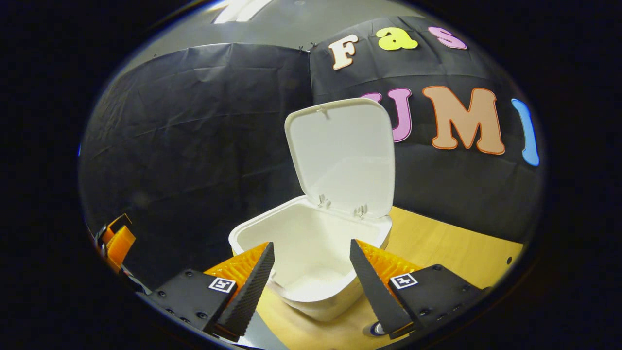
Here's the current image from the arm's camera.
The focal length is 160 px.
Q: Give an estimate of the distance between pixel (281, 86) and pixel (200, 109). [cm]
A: 56.7 cm
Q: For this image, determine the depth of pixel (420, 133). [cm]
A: 52.8 cm
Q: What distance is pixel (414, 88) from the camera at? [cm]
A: 43.8 cm
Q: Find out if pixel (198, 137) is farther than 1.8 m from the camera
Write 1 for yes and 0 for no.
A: 0
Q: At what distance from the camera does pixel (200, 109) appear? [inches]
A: 26.4 in
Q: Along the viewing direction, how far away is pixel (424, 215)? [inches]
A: 23.6 in
